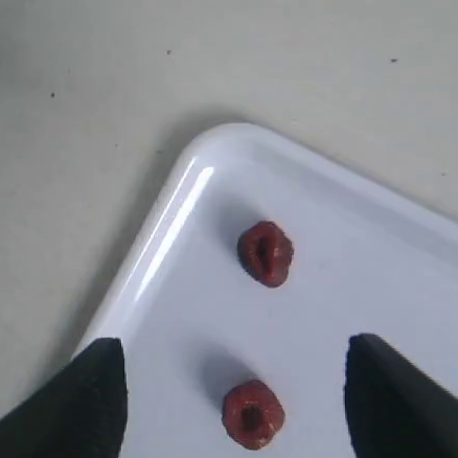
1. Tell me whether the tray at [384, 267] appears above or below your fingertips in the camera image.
The tray at [384, 267] appears above the fingertips in the camera image.
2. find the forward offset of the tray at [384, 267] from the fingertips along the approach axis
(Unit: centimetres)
It's 9.8 cm.
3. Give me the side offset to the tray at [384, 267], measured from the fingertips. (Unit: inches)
About 2.5 in right, I think.
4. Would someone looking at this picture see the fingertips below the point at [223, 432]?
No.
